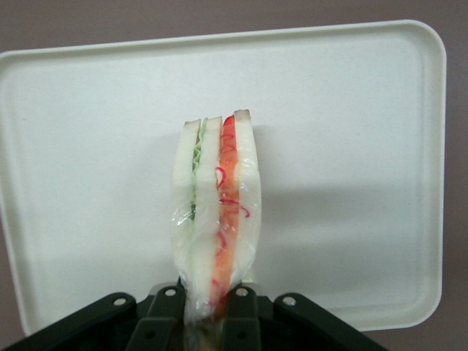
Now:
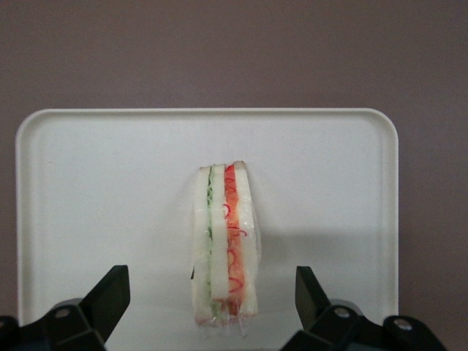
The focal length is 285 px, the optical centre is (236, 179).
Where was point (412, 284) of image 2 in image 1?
[456, 231]
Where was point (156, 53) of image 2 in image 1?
out of view
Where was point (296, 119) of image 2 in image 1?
[316, 42]
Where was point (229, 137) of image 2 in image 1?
[234, 72]
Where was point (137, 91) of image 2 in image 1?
[117, 20]
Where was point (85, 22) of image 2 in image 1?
out of view
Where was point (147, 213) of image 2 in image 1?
[145, 170]
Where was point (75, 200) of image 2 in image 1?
[61, 162]
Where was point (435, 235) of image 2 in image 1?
out of view
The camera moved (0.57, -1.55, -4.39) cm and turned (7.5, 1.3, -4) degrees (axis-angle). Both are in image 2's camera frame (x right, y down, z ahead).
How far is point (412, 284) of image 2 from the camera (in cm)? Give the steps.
In image 1: (456, 231)
Lens distortion: small
Without the rotation = (456, 231) rotated by (-7.5, -1.3, 4) degrees = (448, 285)
Shift in x = 448 - 412 = 36 px
Pixels from centre = 448 - 236 = 212 px
Depth = (focal length · move right - pixels from centre · move ahead) / shift = (285 · 0.57 - 212 · (-4.39)) / 36 = (162.45 - (-930.68)) / 36 = 1093.13 / 36 = 30.4 cm
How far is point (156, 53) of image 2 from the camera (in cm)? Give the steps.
In image 1: out of view, so can't triangulate
Estimated depth ≈ 28.9 cm
